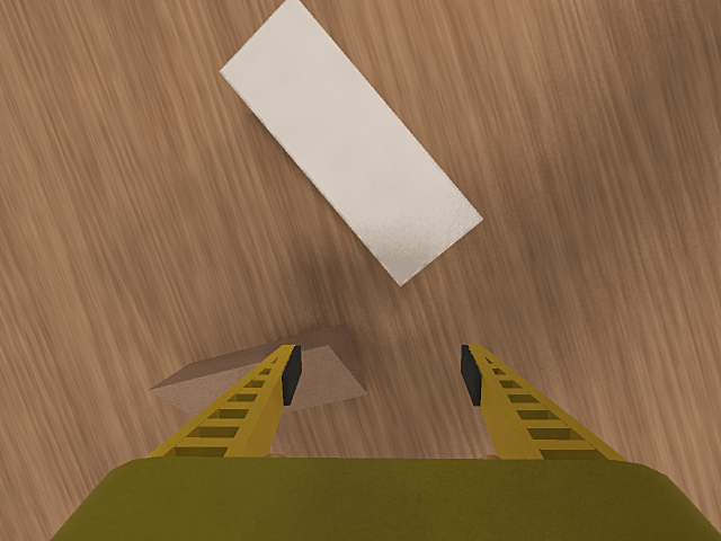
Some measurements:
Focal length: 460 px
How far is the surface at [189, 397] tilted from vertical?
46 degrees
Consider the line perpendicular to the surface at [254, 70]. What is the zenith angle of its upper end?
0 degrees
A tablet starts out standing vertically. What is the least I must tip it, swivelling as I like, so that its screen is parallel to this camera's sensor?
77 degrees
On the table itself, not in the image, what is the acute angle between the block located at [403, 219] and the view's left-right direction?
49 degrees
